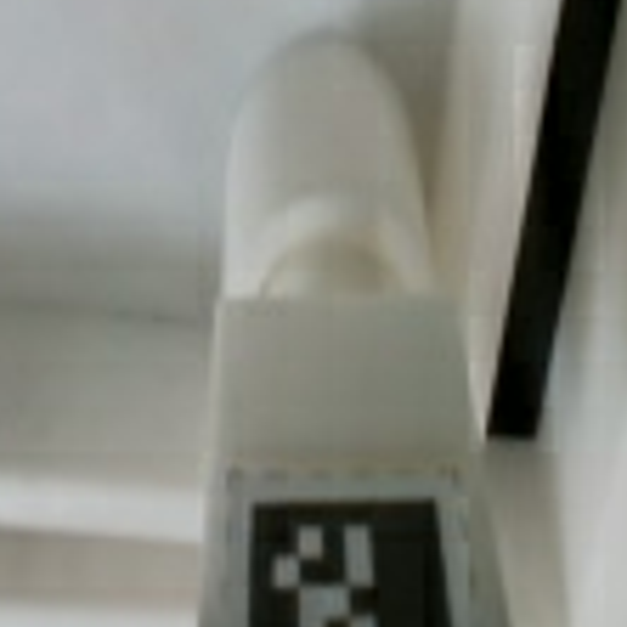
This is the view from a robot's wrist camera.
**Question:** Judge whether the spot at pixel 539,432 lies more than 300 mm away from the camera. (Y/N)
**Answer:** N

**Question:** how about the spot at pixel 87,177, is it farther than 300 mm from the camera
(Y/N)
**Answer:** N

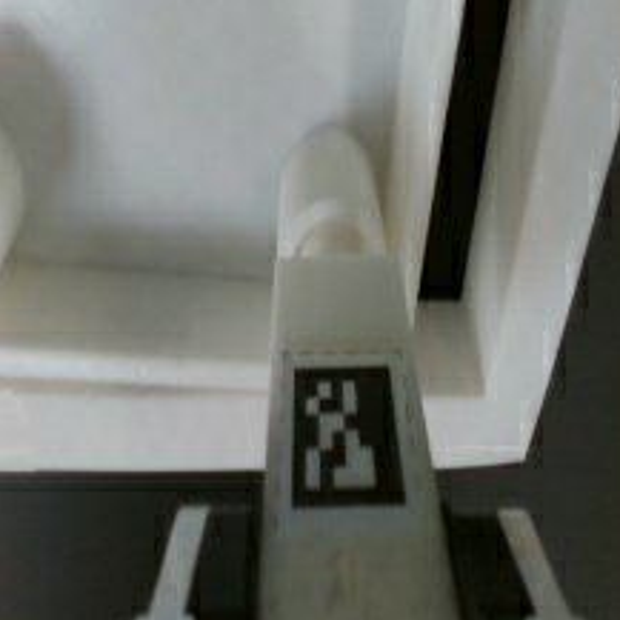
**Question:** Judge whether the spot at pixel 581,515 lies more than 290 mm away from the camera. (Y/N)
**Answer:** N

**Question:** how about the spot at pixel 170,184, is it farther than 70 mm from the camera
(Y/N)
**Answer:** Y

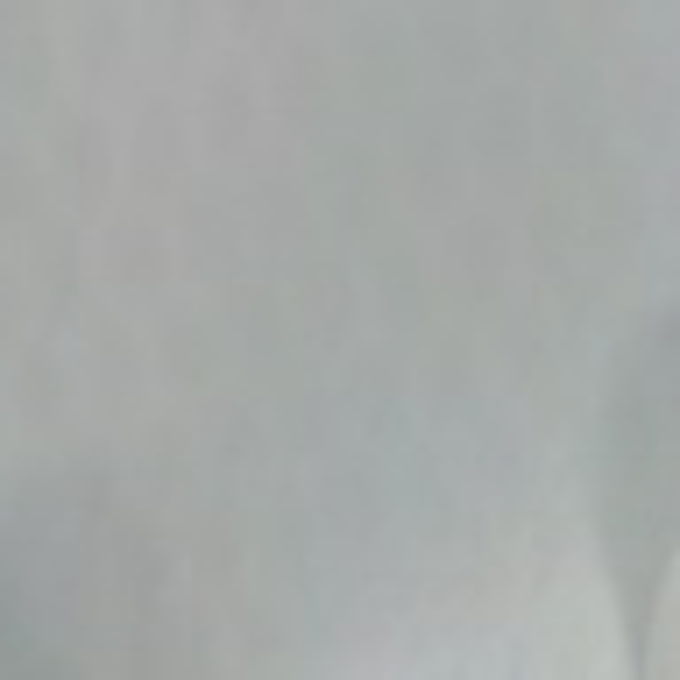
**Question:** Judge whether the spot at pixel 74,655 lies more than 400 mm away from the camera. (Y/N)
**Answer:** N

**Question:** how about the spot at pixel 570,24, is it farther than 220 mm from the camera
(Y/N)
**Answer:** N

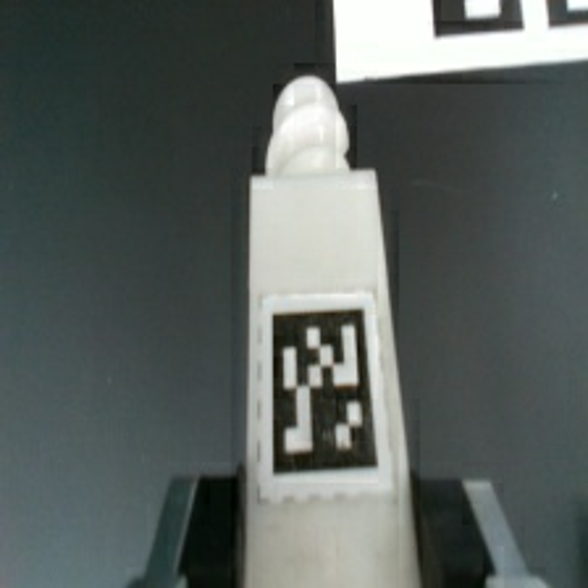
**Question:** Judge whether the spot at pixel 158,198 lies more than 90 mm away from the camera. (Y/N)
**Answer:** Y

**Question:** how about the spot at pixel 64,528, is it farther than 390 mm from the camera
(Y/N)
**Answer:** N

